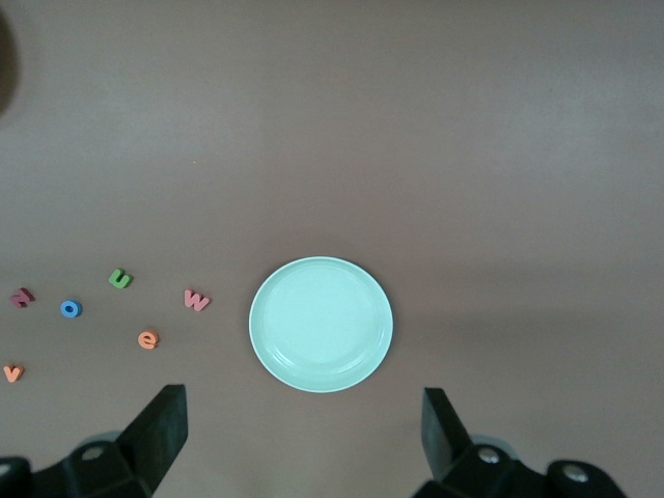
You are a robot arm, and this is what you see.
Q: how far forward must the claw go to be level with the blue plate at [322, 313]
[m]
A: For the fingertips to be even with the blue plate at [322, 313], the arm must advance 0.402 m.
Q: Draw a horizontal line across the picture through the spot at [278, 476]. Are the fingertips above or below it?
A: In the picture, the fingertips are above the spot at [278, 476].
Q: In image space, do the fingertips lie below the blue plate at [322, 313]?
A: Yes.
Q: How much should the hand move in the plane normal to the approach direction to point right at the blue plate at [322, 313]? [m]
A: To center the blue plate at [322, 313] on the tool axis, the gripper moves 0.003 m left and 0.077 m down.
